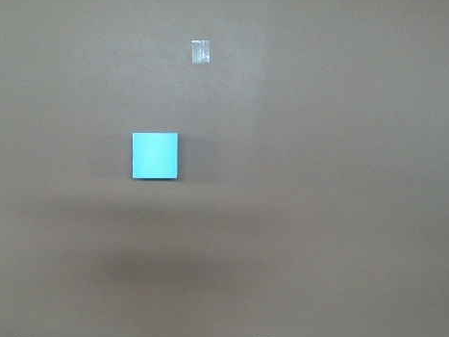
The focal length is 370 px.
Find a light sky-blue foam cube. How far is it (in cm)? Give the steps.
Position in the image: (155, 149)
Endpoints: (155, 133), (155, 178)
Apparent size = 178 - 133 = 45 px
Physical size ≈ 6.1 cm
Depth = focal length * physical size / apparent size = 370 * 6.1 / 45 = 50.2 cm
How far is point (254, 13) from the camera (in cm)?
51.2
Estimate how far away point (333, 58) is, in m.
0.523
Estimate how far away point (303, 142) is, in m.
0.550
